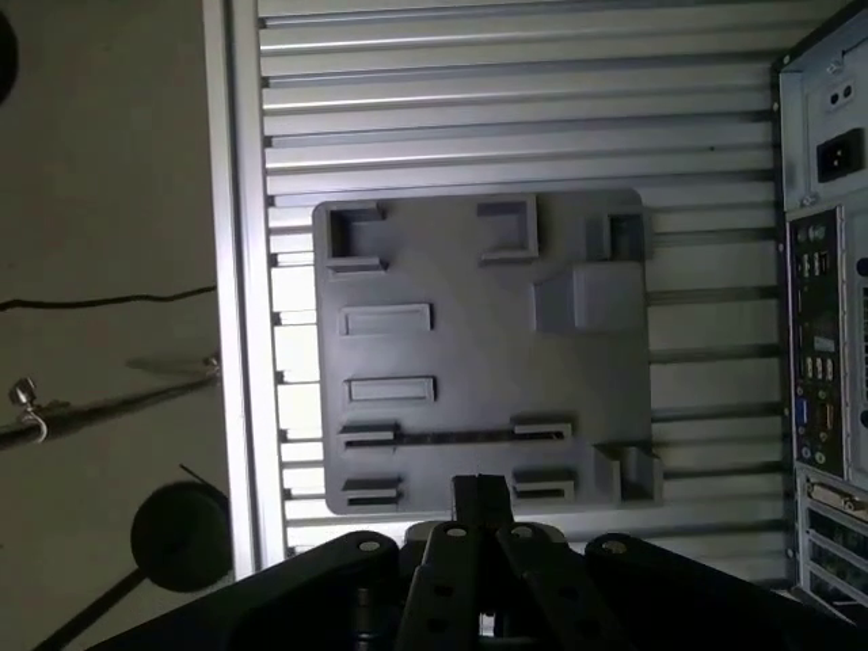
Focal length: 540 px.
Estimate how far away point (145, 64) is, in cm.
115.2
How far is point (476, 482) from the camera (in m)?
0.157
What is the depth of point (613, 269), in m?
0.214
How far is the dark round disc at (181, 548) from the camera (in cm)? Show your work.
Actual span ≈ 23.6 cm
Edges: (181, 482), (181, 592)
Span in the image = 592 - 482 = 110 px
Distance = focal length * actual span / span in the image = 540 * 23.6 / 110 = 115.9 cm
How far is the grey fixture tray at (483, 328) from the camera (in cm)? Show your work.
Actual span ≈ 21.6 cm
Edges: (321, 361), (647, 344)
Span in the image = sqrt((647 - 321)^2 + (361 - 344)^2) = 326 px
Distance = focal length * actual span / span in the image = 540 * 21.6 / 326 = 35.8 cm
